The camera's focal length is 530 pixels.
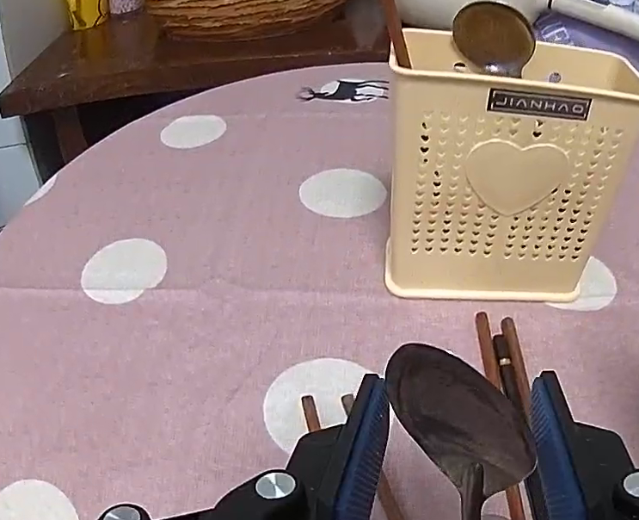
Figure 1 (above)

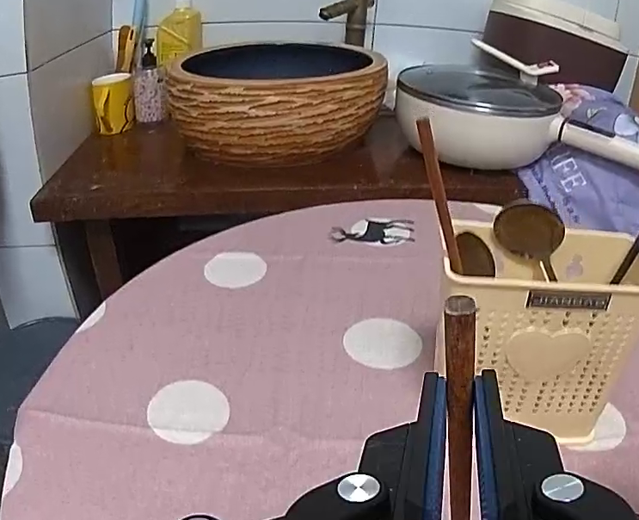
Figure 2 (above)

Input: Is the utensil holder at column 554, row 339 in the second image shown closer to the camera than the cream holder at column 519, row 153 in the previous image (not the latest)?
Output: Nope.
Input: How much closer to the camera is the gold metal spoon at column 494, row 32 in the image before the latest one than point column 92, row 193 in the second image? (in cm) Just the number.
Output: 49.0
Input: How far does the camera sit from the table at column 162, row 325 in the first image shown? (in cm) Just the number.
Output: 33.2
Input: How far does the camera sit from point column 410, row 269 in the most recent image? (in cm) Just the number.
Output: 57.4
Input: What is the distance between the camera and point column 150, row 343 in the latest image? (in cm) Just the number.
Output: 47.5
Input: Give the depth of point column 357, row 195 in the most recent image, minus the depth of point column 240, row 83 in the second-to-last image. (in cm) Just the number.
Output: 15.3
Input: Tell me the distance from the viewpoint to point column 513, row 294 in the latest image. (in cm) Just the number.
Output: 28.7
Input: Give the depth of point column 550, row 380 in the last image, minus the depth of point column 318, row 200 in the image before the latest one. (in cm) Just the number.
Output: -9.7
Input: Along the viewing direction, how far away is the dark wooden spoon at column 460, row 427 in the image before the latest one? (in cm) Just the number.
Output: 10.3
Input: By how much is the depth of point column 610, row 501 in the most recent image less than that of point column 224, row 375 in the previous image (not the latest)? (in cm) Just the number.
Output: 23.3
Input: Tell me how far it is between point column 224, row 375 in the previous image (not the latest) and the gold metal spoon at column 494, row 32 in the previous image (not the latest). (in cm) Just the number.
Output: 24.7
